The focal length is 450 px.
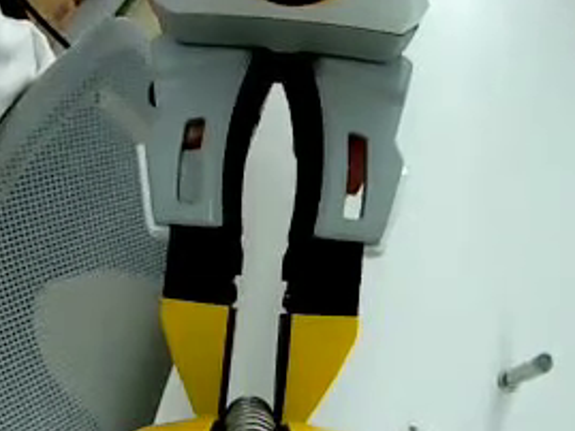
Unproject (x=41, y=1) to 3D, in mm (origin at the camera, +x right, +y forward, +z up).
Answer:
(-829, 1266, 745)

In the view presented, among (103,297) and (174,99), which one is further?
(103,297)

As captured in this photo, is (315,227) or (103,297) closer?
(315,227)

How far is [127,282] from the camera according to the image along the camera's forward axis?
0.304 metres

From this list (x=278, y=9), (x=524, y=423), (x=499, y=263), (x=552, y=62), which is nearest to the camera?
(x=278, y=9)

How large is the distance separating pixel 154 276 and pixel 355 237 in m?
0.227

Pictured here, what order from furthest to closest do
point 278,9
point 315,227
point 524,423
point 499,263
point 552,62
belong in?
point 552,62 > point 499,263 > point 524,423 > point 315,227 > point 278,9

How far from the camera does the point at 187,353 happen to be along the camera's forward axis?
124 millimetres

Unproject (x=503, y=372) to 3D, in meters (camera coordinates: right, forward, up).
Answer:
(0.144, 0.263, -0.103)

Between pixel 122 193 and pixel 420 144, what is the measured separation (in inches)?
9.15

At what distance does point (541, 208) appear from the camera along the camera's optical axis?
0.316 meters

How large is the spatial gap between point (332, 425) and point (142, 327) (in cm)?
15.1

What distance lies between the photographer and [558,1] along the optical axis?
1.432 feet

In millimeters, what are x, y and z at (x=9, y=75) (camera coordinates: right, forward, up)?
(-166, 227, 85)

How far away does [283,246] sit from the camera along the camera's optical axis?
0.323 meters

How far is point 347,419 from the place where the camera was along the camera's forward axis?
261mm

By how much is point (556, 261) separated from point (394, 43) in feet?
0.837

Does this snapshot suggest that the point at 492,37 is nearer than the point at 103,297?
No

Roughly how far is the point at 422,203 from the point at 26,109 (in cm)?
28.1

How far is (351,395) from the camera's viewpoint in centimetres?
26.8

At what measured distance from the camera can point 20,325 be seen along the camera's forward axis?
9.41 inches

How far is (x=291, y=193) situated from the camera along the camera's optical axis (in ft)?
1.126

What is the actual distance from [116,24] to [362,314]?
0.839ft
